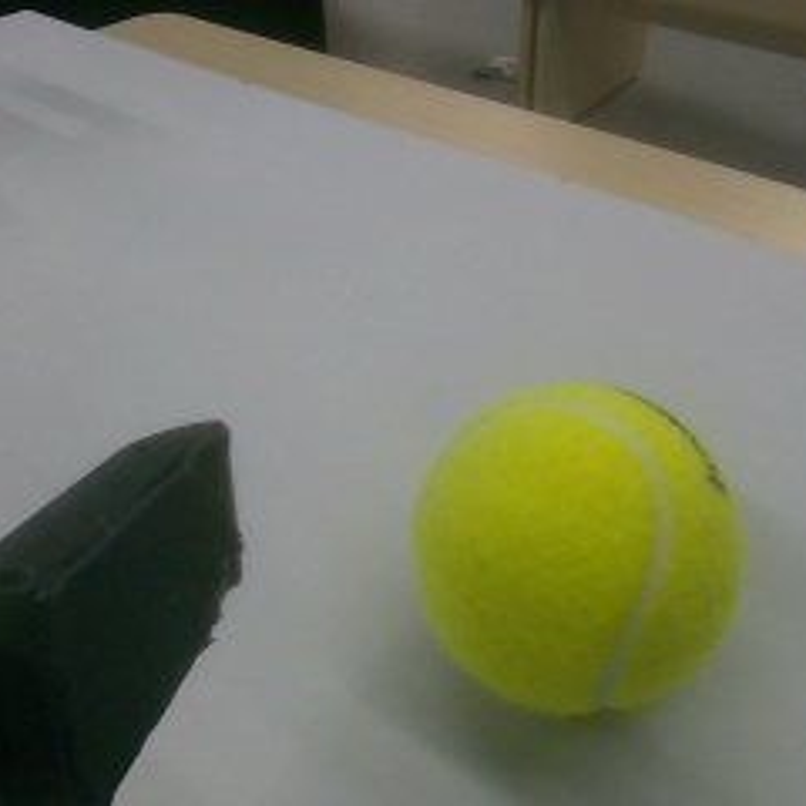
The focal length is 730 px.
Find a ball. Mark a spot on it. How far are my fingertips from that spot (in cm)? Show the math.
Where the fingertips would meet: pixel (550, 458), depth: about 11.2 cm
Ball: pixel (579, 545), depth: about 12.4 cm
Forward = object depth - fingertip depth = 12.4 - 11.2 = 1.2 cm
Right of the fingertips: about 0.6 cm
Down from the fingertips: about 1.6 cm
Distance = sqrt(forward^2 + right^2 + down^2) = sqrt(1.2^2 + 0.6^2 + 1.6^2) = 2.1 cm
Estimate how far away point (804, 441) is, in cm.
22.2
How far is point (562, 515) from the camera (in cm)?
12.5
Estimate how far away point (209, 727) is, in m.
0.16
